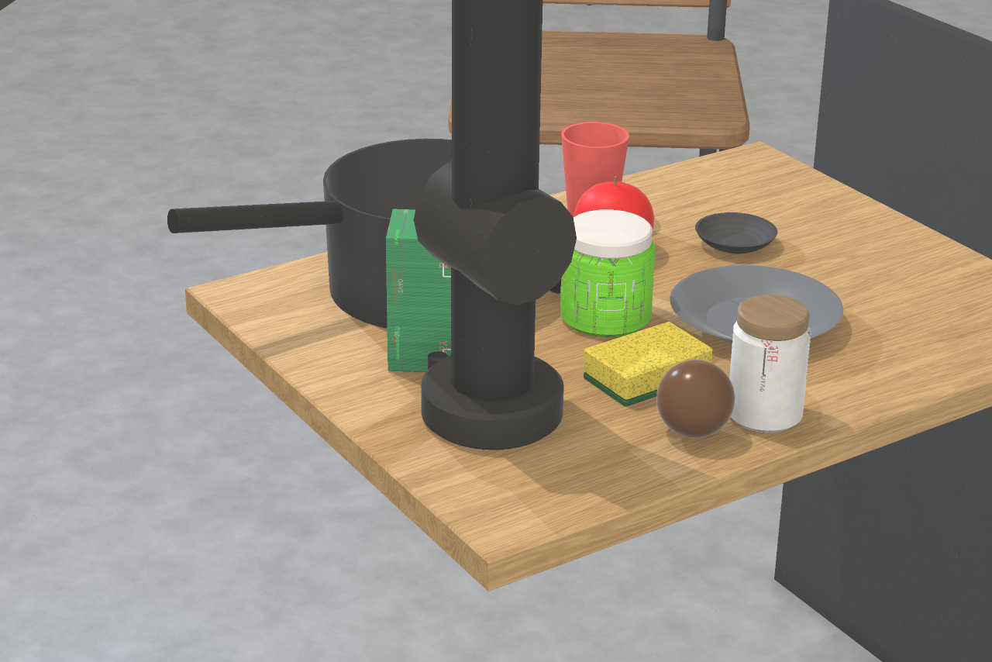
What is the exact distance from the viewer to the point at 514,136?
5.077 feet

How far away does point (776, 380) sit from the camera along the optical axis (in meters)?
1.653

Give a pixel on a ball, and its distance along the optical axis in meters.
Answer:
(695, 398), 1.635 meters

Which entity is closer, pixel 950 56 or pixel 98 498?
pixel 950 56

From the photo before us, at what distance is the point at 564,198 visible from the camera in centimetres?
211.4

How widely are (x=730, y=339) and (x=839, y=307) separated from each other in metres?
0.129

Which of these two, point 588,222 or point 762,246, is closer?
point 588,222

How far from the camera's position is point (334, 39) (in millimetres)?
4500

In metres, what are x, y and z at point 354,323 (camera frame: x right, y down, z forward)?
(-0.134, -0.007, 1.853)

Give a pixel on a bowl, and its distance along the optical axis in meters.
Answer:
(735, 232), 2.034 meters

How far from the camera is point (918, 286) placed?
1938mm

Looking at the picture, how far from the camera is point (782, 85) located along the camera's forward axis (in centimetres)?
427.0

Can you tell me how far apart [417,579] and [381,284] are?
88.0 cm

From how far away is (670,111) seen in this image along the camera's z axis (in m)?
2.882

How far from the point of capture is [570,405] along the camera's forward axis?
5.652ft

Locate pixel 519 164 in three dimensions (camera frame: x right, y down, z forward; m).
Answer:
(0.019, -0.133, 1.562)

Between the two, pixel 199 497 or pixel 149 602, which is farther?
pixel 199 497

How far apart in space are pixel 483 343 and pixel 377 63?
280.9 centimetres

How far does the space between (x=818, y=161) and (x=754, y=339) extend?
0.743 meters
